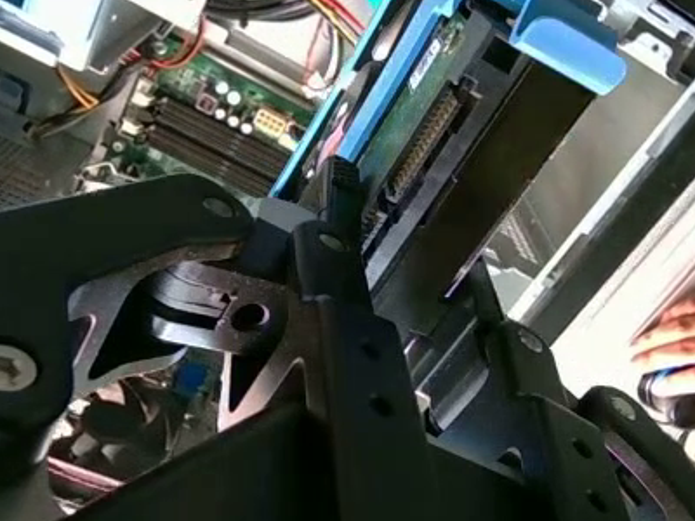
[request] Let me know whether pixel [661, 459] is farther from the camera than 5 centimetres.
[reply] yep
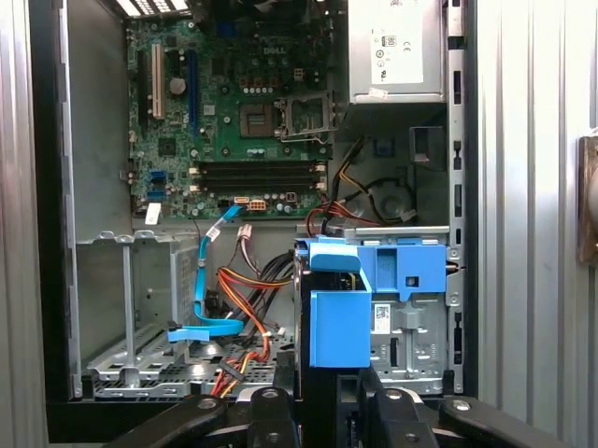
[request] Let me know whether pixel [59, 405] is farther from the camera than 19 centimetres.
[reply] yep
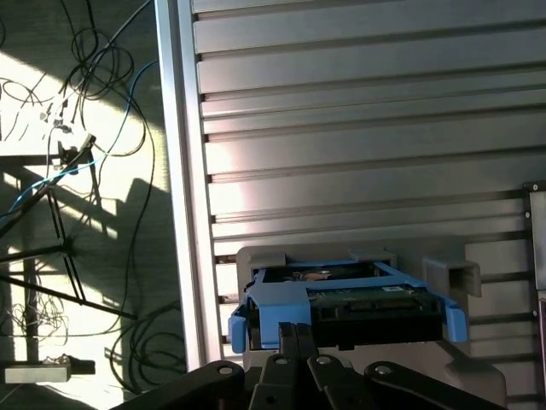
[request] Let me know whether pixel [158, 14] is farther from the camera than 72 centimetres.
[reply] nope
